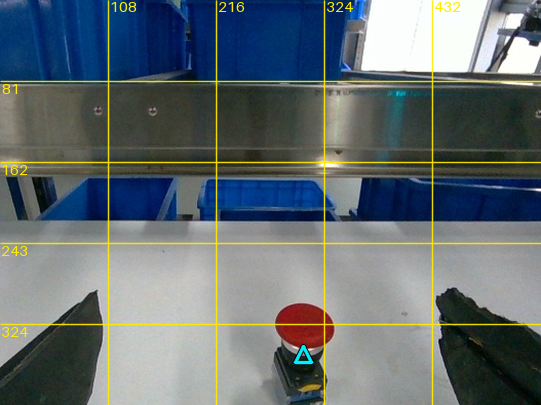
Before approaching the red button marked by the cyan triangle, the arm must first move 4 centimetres to the right and 14 centimetres down.
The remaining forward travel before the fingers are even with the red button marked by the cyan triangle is 11 centimetres.
